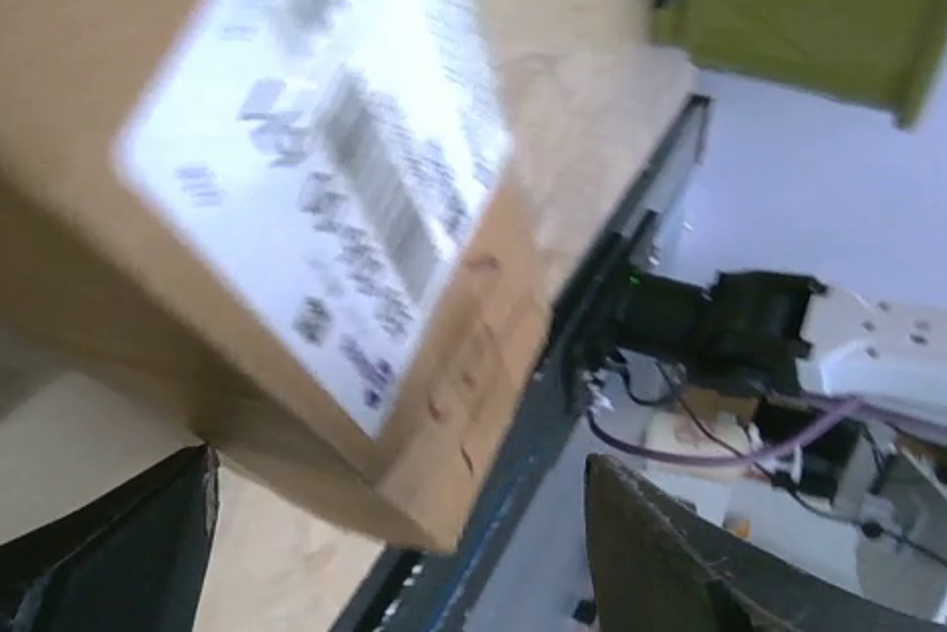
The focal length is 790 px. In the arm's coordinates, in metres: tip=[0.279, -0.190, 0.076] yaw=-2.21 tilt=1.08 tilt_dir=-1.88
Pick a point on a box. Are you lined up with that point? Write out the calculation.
Box: pixel (186, 83)
Spot straight below the gripper: (397, 461)
Gap right in the picture ≈ -0.040 m
Gap up in the picture ≈ 0.079 m
Picture right, in the arm's axes = (cos(yaw), sin(yaw)) = (cos(-2.21), sin(-2.21)) = (-0.597, -0.803)
Picture up, in the arm's axes = (-sin(yaw), cos(yaw)) = (0.803, -0.597)
Move = gap right × picture right + gap up × picture up = -0.040 × (-0.597, -0.803) + 0.079 × (0.803, -0.597) = (0.087, -0.015) m
Goal = tip + move = (0.279, -0.190) + (0.087, -0.015) = (0.366, -0.205) m
Distance to move = √(0.087² + (-0.015)²) = 0.088 m
Lined up (within 0.02 m)? 0.088 ≥ 0.02, so no
